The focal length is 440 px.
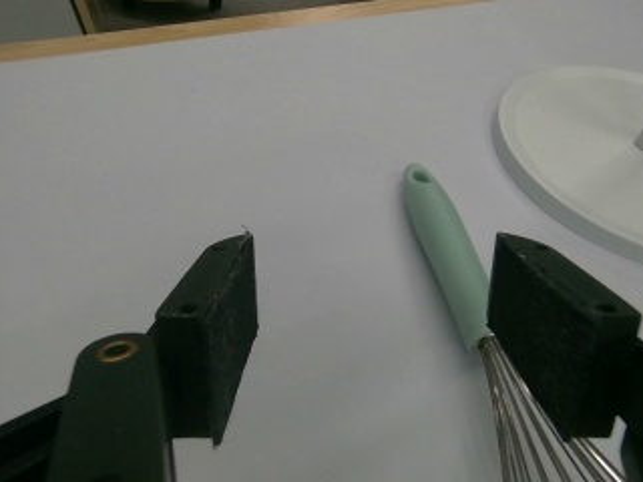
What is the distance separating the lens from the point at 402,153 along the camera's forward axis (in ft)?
0.954

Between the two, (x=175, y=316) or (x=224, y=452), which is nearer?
(x=175, y=316)

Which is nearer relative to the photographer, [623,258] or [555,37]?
[623,258]

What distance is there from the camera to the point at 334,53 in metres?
0.372

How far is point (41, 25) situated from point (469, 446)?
57.88 inches

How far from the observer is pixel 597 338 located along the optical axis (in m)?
0.069

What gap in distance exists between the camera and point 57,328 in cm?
20.1

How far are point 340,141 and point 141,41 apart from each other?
228 mm

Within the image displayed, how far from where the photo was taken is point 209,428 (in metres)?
0.073

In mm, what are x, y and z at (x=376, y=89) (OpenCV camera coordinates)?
(43, -118, 338)

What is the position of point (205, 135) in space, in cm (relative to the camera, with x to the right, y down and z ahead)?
(-7.7, -7.1, 29.4)

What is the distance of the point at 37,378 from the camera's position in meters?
0.186

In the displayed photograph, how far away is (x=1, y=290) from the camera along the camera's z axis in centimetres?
21.2

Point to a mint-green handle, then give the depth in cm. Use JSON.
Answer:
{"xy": [447, 254], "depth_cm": 21.1}

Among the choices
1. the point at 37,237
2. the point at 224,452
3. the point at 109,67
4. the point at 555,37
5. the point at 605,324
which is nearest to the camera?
the point at 605,324

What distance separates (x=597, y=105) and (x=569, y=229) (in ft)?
0.453

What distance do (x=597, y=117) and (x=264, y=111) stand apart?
0.809ft

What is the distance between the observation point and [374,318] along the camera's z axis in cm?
21.1
